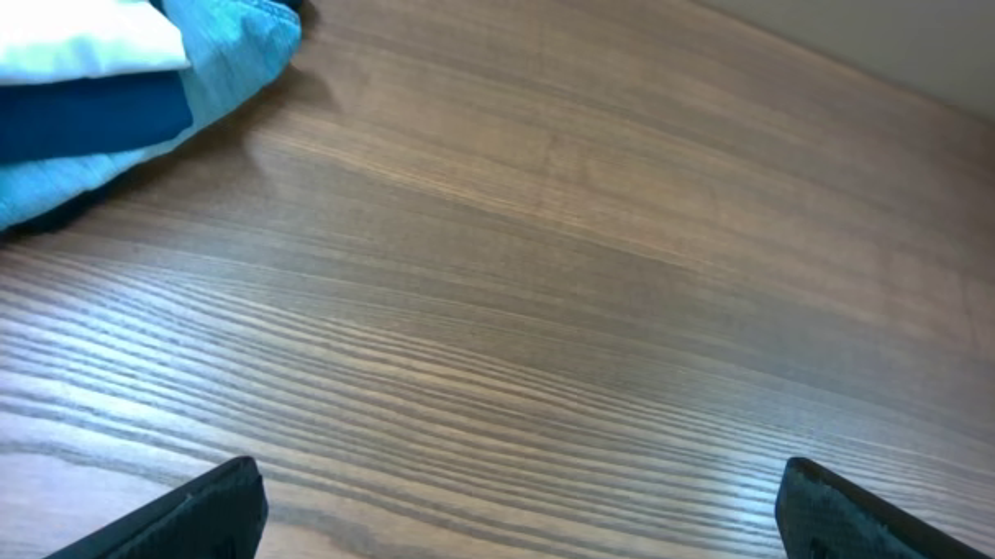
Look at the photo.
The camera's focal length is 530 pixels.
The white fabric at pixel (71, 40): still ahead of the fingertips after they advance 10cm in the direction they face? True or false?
true
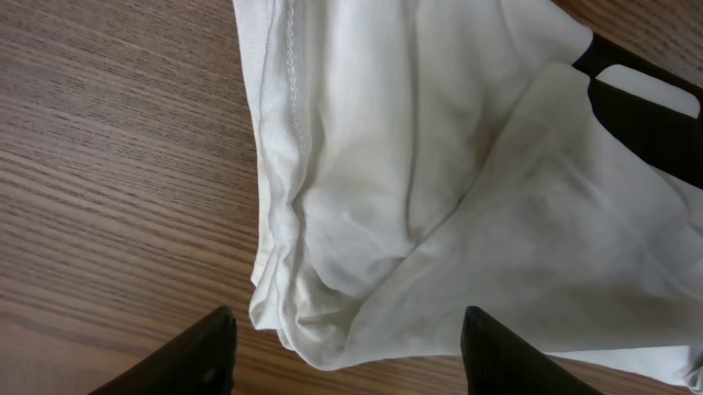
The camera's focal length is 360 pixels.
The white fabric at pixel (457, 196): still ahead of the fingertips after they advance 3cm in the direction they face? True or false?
true
